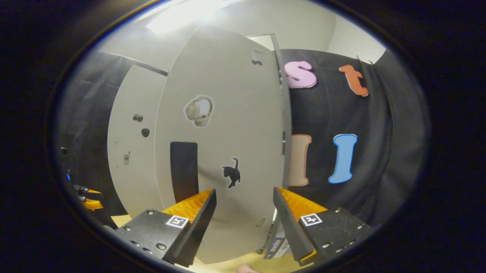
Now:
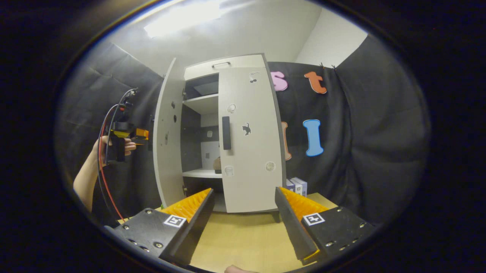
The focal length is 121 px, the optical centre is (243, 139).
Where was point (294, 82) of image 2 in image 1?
[326, 77]
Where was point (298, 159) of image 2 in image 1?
[316, 186]
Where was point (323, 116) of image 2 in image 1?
[362, 130]
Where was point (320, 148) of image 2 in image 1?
[348, 173]
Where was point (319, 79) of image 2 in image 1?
[359, 75]
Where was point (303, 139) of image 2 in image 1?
[330, 161]
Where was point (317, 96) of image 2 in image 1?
[356, 100]
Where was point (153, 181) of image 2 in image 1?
hidden
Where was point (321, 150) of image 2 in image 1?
[349, 176]
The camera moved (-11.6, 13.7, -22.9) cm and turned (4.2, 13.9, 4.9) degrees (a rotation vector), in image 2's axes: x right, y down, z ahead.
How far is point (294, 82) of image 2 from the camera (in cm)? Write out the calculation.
Same point in image 1: (326, 77)
Lens distortion: too large to triangulate
Estimated depth ≈ 83.8 cm
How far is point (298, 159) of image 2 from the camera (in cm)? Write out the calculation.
Same point in image 1: (316, 186)
Lens distortion: too large to triangulate
Estimated depth ≈ 82.1 cm
